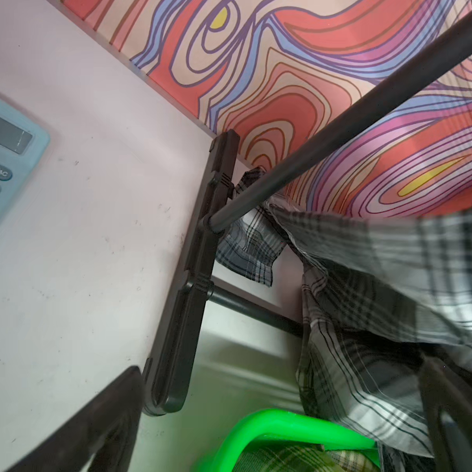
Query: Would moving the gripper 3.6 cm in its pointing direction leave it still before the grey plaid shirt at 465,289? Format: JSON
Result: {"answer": true}
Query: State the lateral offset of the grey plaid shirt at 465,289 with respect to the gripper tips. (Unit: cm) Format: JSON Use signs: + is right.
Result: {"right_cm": 12.5}
